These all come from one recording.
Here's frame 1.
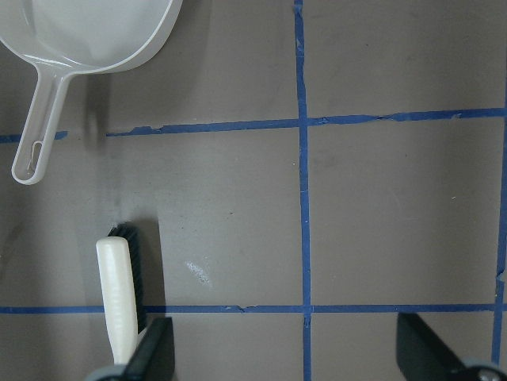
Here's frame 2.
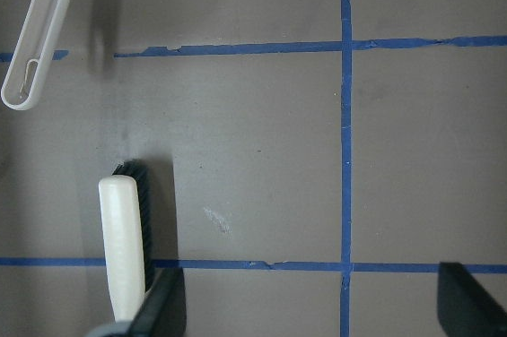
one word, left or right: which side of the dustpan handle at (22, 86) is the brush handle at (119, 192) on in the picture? right
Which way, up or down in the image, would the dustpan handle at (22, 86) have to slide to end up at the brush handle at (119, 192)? down
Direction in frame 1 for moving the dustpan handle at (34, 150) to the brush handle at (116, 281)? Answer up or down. down
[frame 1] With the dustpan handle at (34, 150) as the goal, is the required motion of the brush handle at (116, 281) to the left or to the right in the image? left
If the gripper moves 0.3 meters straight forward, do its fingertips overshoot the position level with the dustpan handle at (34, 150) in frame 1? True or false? true
